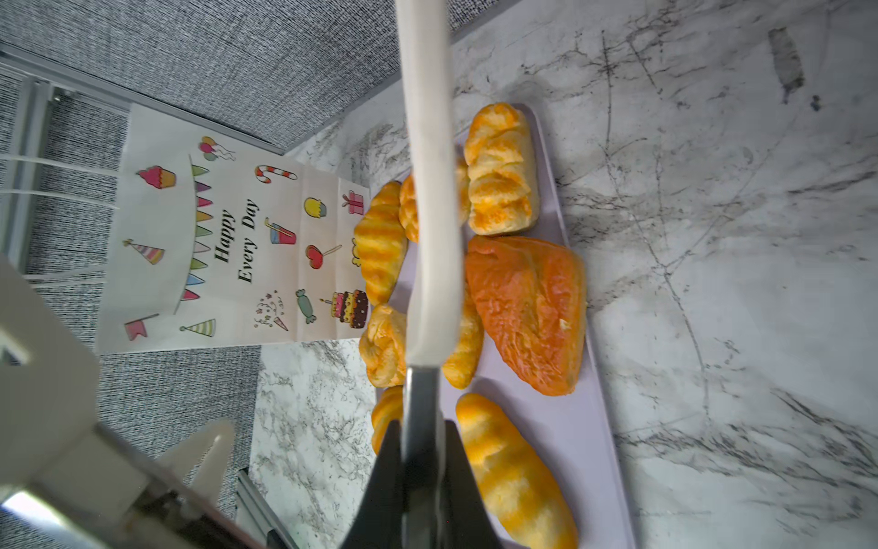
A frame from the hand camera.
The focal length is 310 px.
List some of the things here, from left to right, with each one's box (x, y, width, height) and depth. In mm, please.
- white paper bag: [96, 105, 274, 249], 312 mm
- golden bread: [354, 181, 54, 124], 377 mm
- golden bread: [359, 304, 47, 84], 356 mm
- golden bread: [371, 386, 32, 68], 339 mm
- light purple tray: [389, 104, 247, 445], 244 mm
- golden bread: [442, 282, 42, 107], 295 mm
- golden bread: [456, 393, 122, 156], 239 mm
- golden bread: [464, 103, 76, 132], 266 mm
- golden bread: [465, 235, 121, 161], 235 mm

